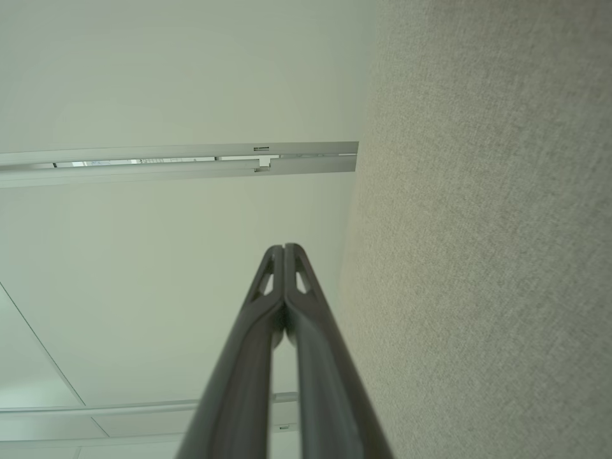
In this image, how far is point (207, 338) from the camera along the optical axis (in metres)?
0.725

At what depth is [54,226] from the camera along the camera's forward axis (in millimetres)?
521

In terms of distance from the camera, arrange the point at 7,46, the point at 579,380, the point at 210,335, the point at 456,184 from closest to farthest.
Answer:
the point at 579,380
the point at 456,184
the point at 7,46
the point at 210,335

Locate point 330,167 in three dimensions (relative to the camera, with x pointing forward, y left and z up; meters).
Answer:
(0.548, -0.041, 0.107)

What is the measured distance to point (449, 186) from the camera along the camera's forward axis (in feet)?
0.733

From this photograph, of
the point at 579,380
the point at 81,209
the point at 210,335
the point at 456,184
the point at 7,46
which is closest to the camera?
the point at 579,380

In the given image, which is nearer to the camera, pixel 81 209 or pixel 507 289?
pixel 507 289

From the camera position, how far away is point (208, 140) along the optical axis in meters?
0.489

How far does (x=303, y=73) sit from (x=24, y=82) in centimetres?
40.6

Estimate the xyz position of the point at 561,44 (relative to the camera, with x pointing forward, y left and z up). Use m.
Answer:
(0.141, -0.110, 0.079)

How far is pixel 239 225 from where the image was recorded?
0.581 meters

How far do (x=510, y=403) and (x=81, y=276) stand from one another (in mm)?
692

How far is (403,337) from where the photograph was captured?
0.302 metres

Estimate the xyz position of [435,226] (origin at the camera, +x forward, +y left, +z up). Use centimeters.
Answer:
(24.4, -9.5, 0.2)

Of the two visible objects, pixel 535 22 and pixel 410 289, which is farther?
pixel 410 289

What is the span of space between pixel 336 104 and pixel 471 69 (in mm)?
319

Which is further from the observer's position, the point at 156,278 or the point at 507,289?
the point at 156,278

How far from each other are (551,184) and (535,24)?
3.00 inches

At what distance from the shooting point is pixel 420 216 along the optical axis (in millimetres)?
262

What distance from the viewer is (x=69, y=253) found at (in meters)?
0.552

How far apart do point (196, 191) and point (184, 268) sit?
17.2 centimetres

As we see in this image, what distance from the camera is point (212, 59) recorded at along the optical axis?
1.421 ft

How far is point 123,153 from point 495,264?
1.665ft
